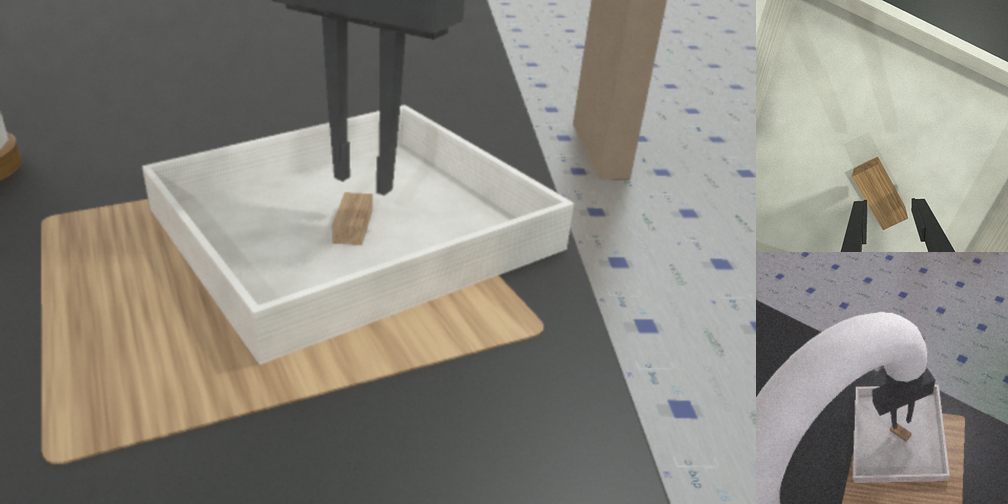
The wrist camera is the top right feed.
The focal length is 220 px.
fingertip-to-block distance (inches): 0.7
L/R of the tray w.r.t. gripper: left
